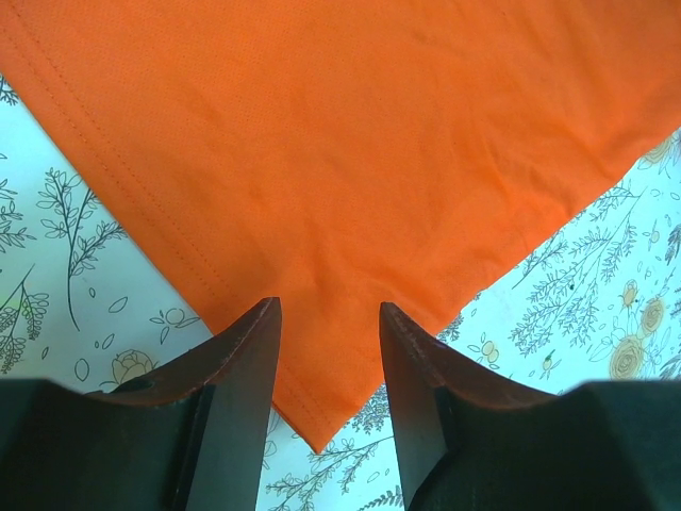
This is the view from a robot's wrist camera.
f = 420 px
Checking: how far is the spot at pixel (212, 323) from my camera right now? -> The spot at pixel (212, 323) is at a depth of 0.187m.
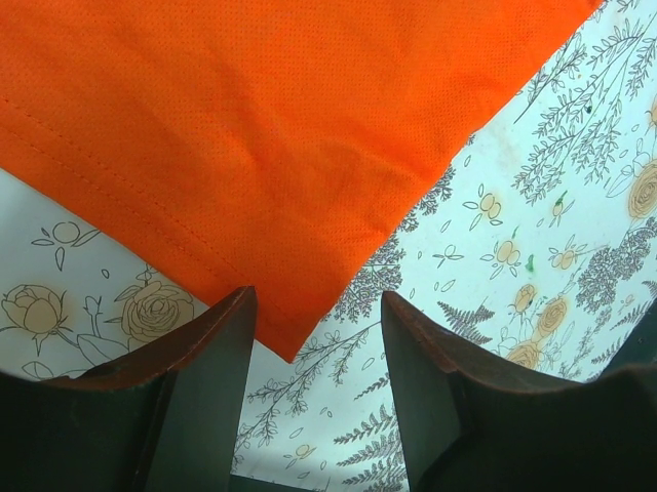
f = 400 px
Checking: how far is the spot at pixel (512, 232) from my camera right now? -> The spot at pixel (512, 232) is at a depth of 0.223m.
